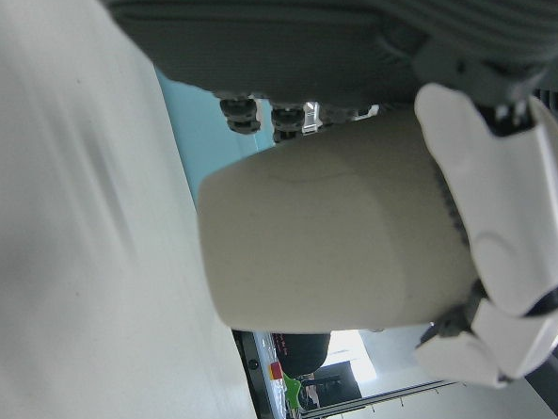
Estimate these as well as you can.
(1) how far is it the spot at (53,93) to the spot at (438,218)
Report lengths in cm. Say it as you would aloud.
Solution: Twenty centimetres.
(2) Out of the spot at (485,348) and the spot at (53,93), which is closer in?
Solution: The spot at (485,348).
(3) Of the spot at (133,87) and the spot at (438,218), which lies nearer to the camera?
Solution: The spot at (438,218).
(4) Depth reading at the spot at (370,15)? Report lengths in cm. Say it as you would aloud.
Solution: Seven centimetres.
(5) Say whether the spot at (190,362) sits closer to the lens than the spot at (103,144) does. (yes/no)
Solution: No.
